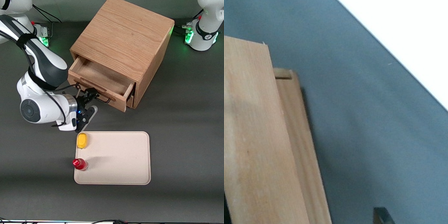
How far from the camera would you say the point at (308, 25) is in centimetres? 38.5 cm
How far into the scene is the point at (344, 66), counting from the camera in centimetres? 36.4 cm
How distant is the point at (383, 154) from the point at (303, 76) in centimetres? 17.1 cm
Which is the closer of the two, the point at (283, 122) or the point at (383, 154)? the point at (283, 122)
